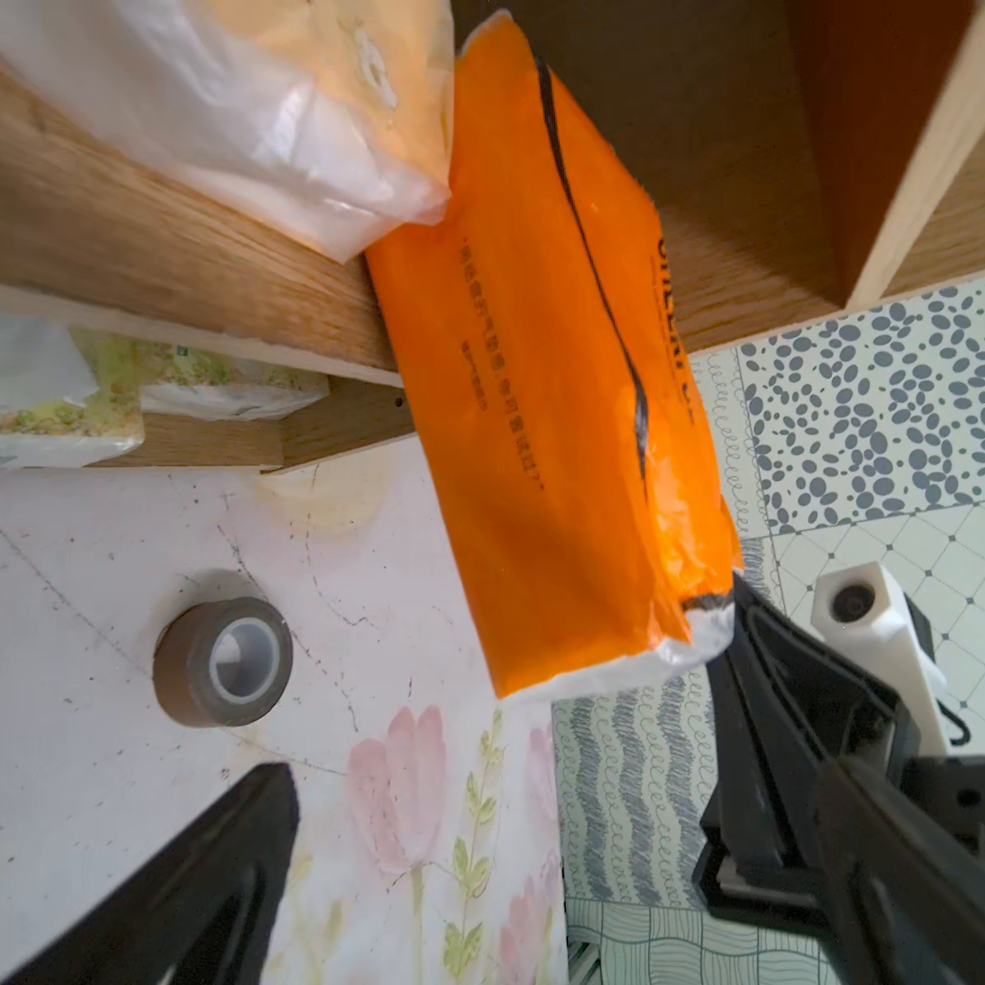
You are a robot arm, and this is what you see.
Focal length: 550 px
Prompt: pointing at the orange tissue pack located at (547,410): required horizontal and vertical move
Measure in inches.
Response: 0.1 inches left; 1.5 inches up

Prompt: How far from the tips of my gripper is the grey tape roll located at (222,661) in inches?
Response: about 9.1 inches

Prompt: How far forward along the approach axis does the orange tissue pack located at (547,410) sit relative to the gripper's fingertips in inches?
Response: about 2.9 inches

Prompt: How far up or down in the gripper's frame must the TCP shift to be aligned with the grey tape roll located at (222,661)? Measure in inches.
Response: 4.0 inches down

